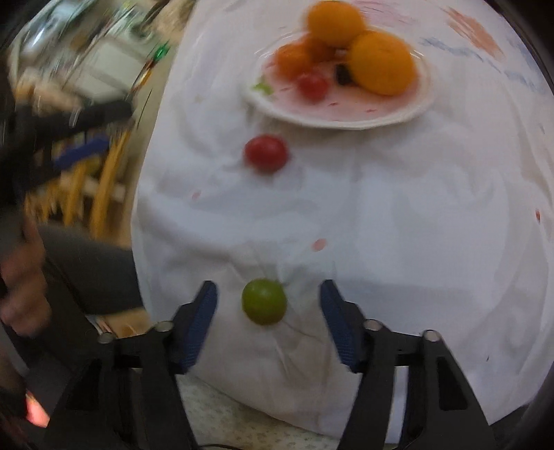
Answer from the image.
the green fruit width (real) ... 0.03 m.
closer to camera (the loose red tomato vs the green fruit) ... The green fruit.
